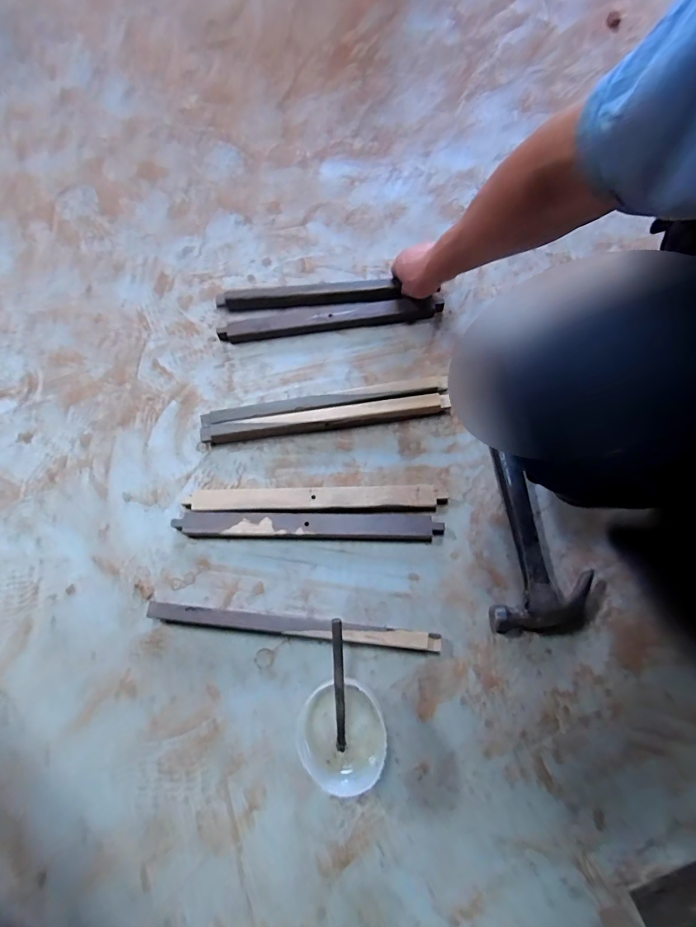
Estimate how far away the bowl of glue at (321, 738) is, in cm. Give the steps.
Opposite edges: (346, 678), (346, 798)
Physical size: about 13.0 cm
Size in the image = 798 - 678 = 120 px
Focal length: about 440 px
Depth = focal length * physical size / size in the image = 440 * 13.0 / 120 = 47.7 cm
